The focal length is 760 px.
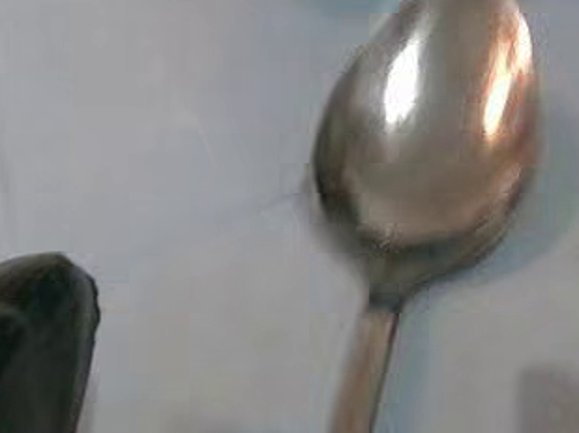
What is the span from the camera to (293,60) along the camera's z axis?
18.4 centimetres

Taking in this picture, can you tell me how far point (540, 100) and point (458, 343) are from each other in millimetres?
70

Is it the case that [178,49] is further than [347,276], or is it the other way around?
[178,49]

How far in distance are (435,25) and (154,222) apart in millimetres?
65

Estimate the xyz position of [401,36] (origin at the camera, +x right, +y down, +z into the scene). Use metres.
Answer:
(0.021, -0.033, 0.143)

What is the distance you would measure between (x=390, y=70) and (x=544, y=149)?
0.038 meters

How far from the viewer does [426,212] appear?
0.436 ft

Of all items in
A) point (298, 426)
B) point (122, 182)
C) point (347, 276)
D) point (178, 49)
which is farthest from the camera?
point (178, 49)

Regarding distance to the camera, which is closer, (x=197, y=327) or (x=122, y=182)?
(x=197, y=327)

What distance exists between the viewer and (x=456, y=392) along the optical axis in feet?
0.374

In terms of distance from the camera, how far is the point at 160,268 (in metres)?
0.136

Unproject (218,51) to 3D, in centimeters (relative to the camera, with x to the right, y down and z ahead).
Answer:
(-1.7, -4.0, 18.8)

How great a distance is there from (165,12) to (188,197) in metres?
0.074

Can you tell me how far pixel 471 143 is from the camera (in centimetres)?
13.5

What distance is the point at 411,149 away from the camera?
134mm

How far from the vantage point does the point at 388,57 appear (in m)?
0.141

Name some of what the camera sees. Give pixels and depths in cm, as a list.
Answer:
- spoon [424,152]: 13.4 cm

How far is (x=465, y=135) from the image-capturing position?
13.5 centimetres
